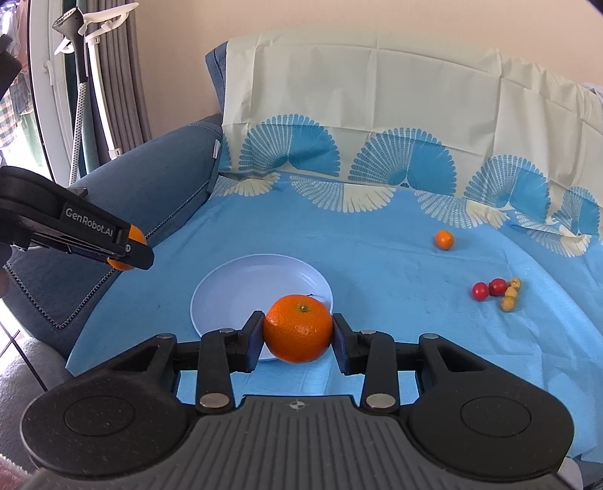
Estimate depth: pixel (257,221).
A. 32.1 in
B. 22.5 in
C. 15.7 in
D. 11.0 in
B. 22.5 in
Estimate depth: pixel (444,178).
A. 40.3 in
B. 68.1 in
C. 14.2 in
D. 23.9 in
D. 23.9 in
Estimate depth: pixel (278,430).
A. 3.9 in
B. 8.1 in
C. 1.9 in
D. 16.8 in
C. 1.9 in
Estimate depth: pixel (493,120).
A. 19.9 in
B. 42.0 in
A. 19.9 in
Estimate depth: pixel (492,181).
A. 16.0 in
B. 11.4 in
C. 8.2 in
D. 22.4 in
D. 22.4 in
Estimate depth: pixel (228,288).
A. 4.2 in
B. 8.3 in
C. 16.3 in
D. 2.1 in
C. 16.3 in
